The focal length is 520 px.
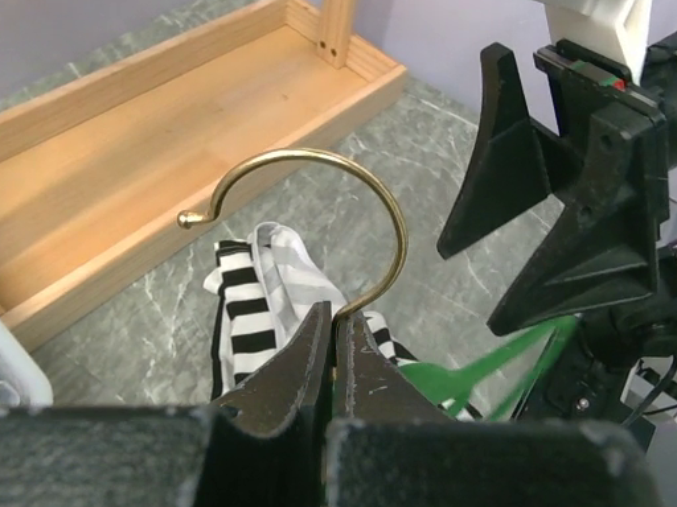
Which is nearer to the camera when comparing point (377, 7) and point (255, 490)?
point (255, 490)

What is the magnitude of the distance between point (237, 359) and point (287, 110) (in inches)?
14.45

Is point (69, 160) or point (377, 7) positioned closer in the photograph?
point (69, 160)

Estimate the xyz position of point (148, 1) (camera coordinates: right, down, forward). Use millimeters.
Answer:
(-275, -365, 758)

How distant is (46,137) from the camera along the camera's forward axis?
61.7cm

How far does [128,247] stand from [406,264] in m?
0.29

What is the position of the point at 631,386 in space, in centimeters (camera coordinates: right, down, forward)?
(31.2, 14.2, 53.3)

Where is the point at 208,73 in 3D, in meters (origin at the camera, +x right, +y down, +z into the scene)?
(-0.179, -0.248, 0.720)

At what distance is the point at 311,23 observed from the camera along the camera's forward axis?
0.77 metres

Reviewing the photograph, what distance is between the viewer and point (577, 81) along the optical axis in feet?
0.74

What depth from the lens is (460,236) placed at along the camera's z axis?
304 millimetres

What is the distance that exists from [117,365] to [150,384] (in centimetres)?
3.8

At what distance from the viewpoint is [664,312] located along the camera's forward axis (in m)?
0.43

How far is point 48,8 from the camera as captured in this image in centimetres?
64.5

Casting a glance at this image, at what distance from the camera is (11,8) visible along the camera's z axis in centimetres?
60.9

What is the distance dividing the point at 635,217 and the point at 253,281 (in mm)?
369

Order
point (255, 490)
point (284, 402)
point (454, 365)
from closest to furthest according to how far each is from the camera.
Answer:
point (255, 490) → point (284, 402) → point (454, 365)

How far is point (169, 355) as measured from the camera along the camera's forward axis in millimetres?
501

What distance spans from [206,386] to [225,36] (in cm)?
49.2

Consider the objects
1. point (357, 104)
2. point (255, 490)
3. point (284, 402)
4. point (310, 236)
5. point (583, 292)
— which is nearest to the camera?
point (255, 490)

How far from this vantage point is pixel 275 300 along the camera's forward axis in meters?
0.50

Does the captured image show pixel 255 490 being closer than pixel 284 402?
Yes

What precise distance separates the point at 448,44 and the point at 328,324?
0.72 metres
